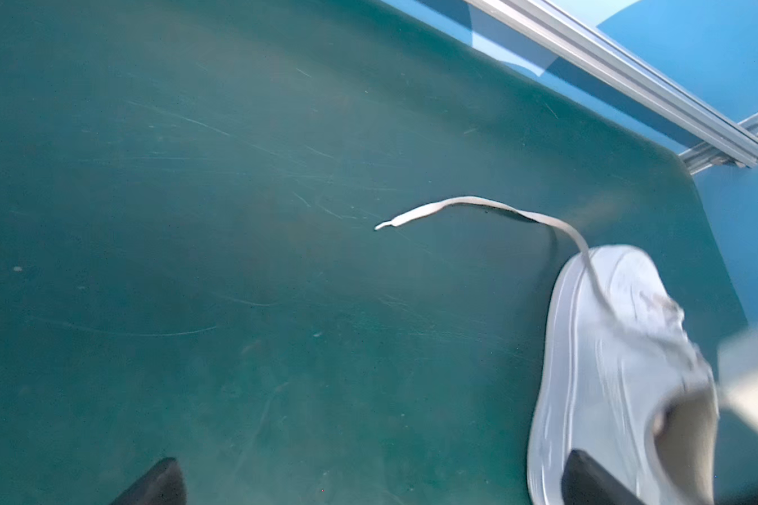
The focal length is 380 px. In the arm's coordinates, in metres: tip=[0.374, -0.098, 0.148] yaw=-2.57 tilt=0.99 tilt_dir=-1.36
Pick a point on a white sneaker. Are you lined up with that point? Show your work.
White sneaker: pixel (628, 390)
Spot straight below the gripper: (243, 454)
Gap right in the image ~ 0.281 m
Gap up in the image ~ 0.038 m
Image right, in the arm's axes = (cos(yaw), sin(yaw)) = (cos(-2.57), sin(-2.57)) = (-0.841, -0.541)
Image up, in the arm's axes = (-sin(yaw), cos(yaw)) = (0.541, -0.841)
Move = gap right * image right + gap up * image up = 0.281 * (-0.841, -0.541) + 0.038 * (0.541, -0.841) = (-0.216, -0.184) m
New position = tip + move = (0.374, -0.098) + (-0.216, -0.184) = (0.158, -0.282) m
Length of the move = sqrt((-0.216)**2 + (-0.184)**2) = 0.284 m
Lined up (within 0.02 m)? 0.284 >= 0.02, so no
